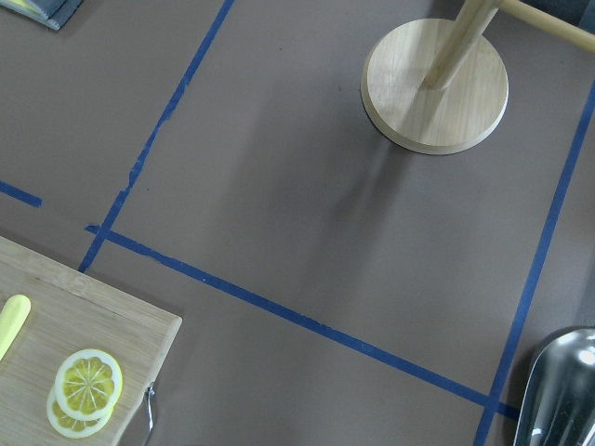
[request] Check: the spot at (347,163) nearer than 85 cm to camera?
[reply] yes
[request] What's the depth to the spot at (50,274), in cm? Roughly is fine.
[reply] 40 cm, roughly.
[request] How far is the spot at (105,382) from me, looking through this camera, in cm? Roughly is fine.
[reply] I'd estimate 37 cm.
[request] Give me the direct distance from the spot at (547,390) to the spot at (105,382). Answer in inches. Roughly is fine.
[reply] Estimated: 15 in.
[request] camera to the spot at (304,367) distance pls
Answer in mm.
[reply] 394 mm from the camera.
